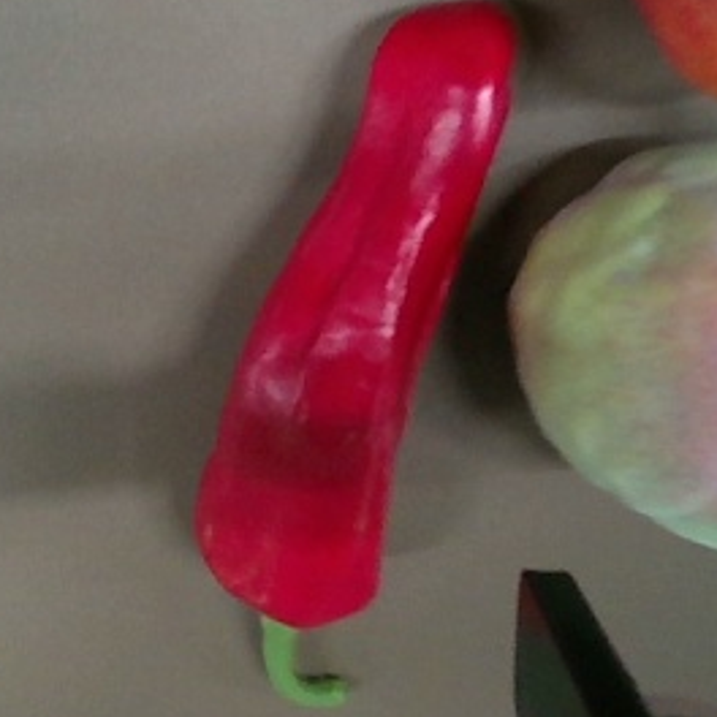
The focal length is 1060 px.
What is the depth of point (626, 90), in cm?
21.7
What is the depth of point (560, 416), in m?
0.20
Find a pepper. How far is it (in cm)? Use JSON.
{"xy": [316, 408], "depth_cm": 19.6}
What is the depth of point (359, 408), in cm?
19.6
